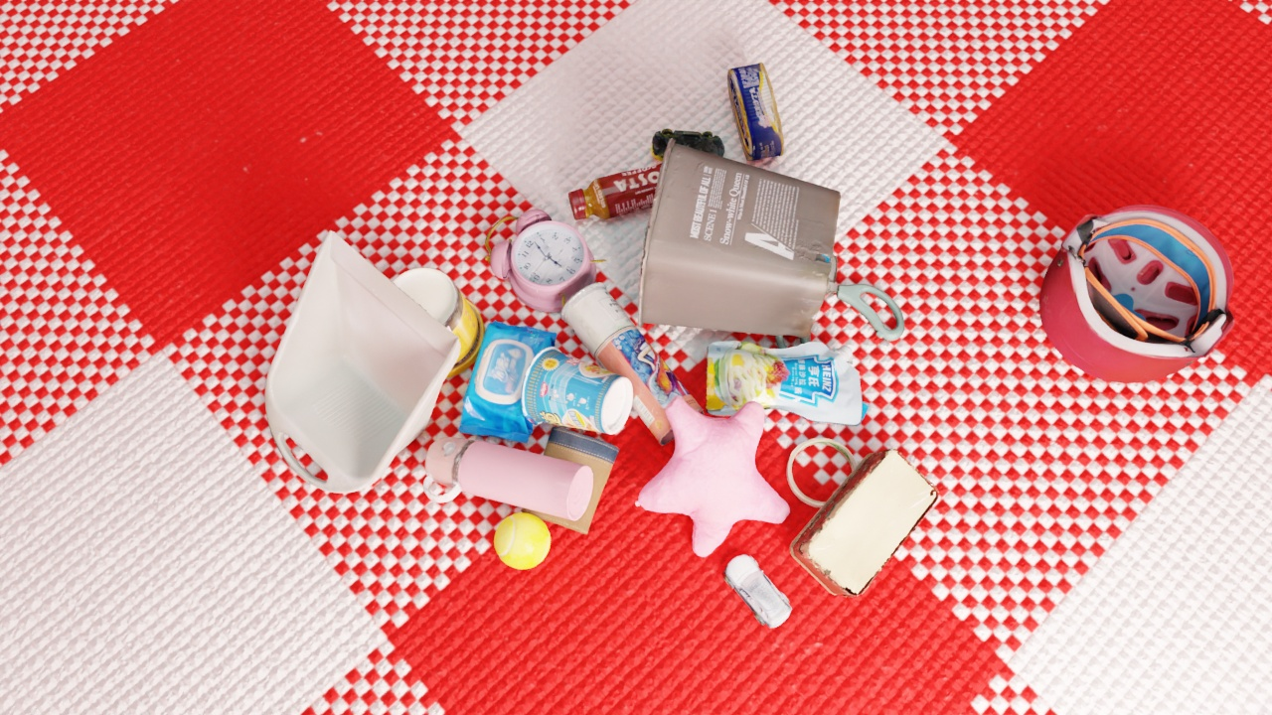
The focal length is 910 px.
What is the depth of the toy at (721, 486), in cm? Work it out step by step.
Edge pixels: (701, 413), (701, 556)
Physical size parallel to the image plane ≈ 16.9 cm
Size in the image = 556 − 413 = 143 px
Distance = focal length × physical size / size in the image = 910 × 16.9 / 143 = 107.5 cm
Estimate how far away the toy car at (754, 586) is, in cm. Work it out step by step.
Edge pixels: (730, 560), (783, 622)
Physical size parallel to the image plane ≈ 9.5 cm
Size in the image = √((783 − 730)² + (622 − 560)²) = 82 px
Distance = focal length × physical size / size in the image = 910 × 9.5 / 82 = 105.4 cm
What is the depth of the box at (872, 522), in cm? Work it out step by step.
Edge pixels: (911, 465), (818, 580)
Physical size parallel to the image plane ≈ 17.1 cm
Size in the image = √((911 − 818)² + (580 − 465)²) = 148 px
Distance = focal length × physical size / size in the image = 910 × 17.1 / 148 = 105.1 cm
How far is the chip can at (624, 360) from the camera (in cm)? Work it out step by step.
Edge pixels: (567, 300), (672, 435)
Physical size parallel to the image plane ≈ 21.5 cm
Size in the image = √((672 − 567)² + (435 − 300)²) = 171 px
Distance = focal length × physical size / size in the image = 910 × 21.5 / 171 = 114.4 cm
